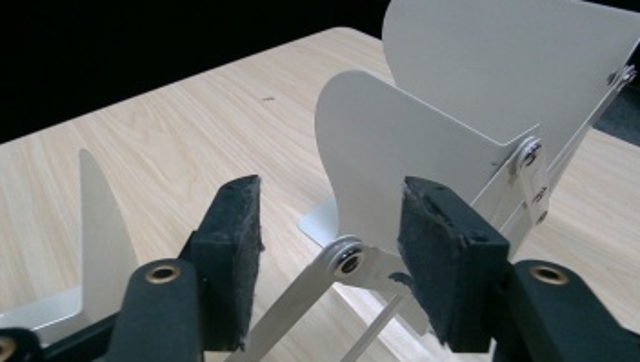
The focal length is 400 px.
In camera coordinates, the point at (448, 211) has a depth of 8.3 centimetres.
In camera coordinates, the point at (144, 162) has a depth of 36.7 centimetres.
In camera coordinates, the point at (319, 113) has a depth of 20.9 centimetres.
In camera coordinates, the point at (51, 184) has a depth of 34.2 centimetres.
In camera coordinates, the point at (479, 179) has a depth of 14.9 centimetres.
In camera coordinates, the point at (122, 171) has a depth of 35.8 centimetres.
